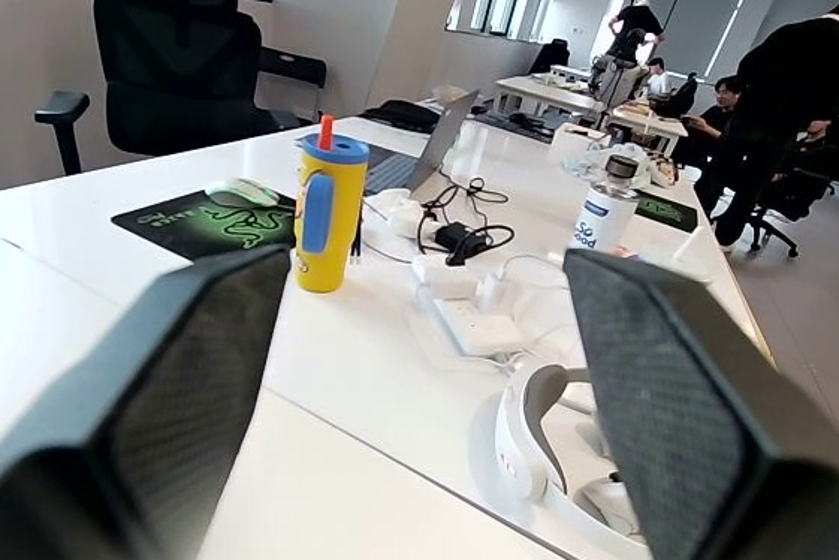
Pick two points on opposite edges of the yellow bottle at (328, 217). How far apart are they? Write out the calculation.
Real size ≈ 21.4 cm
Endpoints: (323, 293), (335, 136)
Size in the image = sqrt((335 - 323)^2 + (293 - 136)^2) = 157 px
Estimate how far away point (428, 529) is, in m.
0.38
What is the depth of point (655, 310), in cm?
6.9
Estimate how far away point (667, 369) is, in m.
0.07
